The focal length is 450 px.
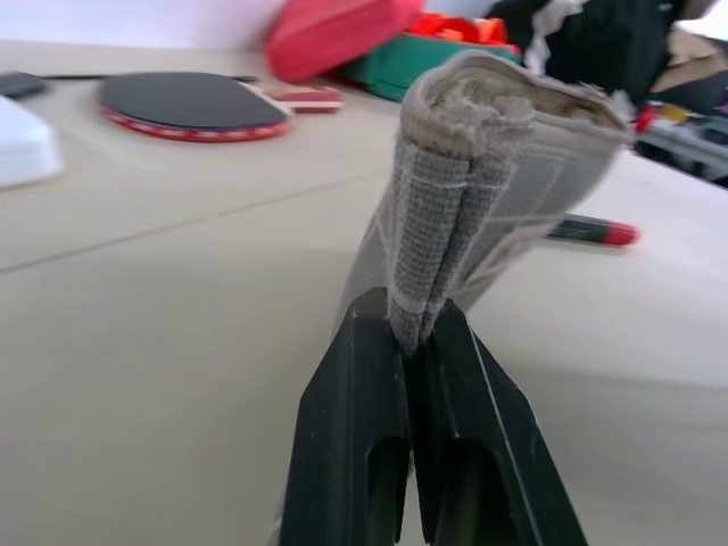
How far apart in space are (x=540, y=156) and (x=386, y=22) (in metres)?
0.493

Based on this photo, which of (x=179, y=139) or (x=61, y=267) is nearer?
(x=61, y=267)

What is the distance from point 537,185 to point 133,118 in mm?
335

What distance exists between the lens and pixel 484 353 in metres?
0.068

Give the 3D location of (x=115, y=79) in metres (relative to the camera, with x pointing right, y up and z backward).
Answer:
(-0.214, 0.171, -0.386)

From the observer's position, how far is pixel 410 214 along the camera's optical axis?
0.202 ft

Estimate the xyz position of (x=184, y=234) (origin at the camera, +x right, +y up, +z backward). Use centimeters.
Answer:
(-9.5, 2.2, -24.0)

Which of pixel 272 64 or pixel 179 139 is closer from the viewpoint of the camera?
pixel 179 139

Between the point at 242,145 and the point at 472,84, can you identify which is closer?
the point at 472,84

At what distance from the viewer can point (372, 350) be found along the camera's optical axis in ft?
0.216

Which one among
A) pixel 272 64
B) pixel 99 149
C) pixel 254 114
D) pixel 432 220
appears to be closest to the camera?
pixel 432 220

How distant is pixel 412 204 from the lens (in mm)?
61

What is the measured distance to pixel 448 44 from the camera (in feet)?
1.814

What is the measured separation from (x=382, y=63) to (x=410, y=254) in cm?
56.9

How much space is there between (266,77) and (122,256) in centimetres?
43.0

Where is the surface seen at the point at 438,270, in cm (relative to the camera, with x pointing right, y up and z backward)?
(1.1, 0.1, -6.5)

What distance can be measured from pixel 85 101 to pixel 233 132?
0.132 meters

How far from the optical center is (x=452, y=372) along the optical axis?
64 mm

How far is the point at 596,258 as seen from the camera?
32.7 centimetres

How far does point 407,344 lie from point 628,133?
0.070m

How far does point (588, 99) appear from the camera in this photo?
9.2 centimetres

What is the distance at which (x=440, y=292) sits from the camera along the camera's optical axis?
67 mm

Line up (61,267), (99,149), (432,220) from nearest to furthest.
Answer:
(432,220), (61,267), (99,149)
